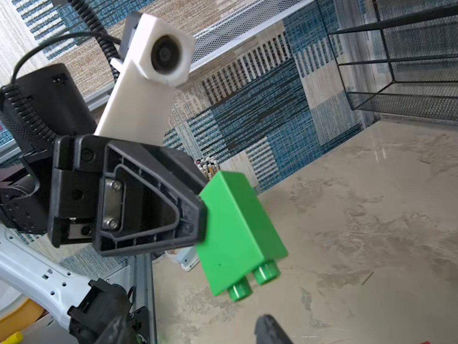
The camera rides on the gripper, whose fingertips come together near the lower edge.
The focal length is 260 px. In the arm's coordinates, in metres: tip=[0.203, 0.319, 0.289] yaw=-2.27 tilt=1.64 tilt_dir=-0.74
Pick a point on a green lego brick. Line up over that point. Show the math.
Green lego brick: pixel (242, 246)
Going straight down, the gripper lands: below the image
Offset right in the image ≈ 0.028 m
Offset up in the image ≈ 0.010 m
Image right, in the arm's axes = (cos(yaw), sin(yaw)) = (cos(-2.27), sin(-2.27)) = (-0.644, -0.765)
Image up, in the arm's axes = (-sin(yaw), cos(yaw)) = (0.765, -0.644)
Move = offset right × image right + offset up × image up = 0.028 × (-0.644, -0.765) + 0.010 × (0.765, -0.644) = (-0.010, -0.028) m
Goal = tip + move = (0.203, 0.319) + (-0.010, -0.028) = (0.193, 0.291) m
Length of the move = √((-0.010)² + (-0.028)²) = 0.030 m
Lined up before moving (within 0.02 m)? 0.030 ≥ 0.02, so no
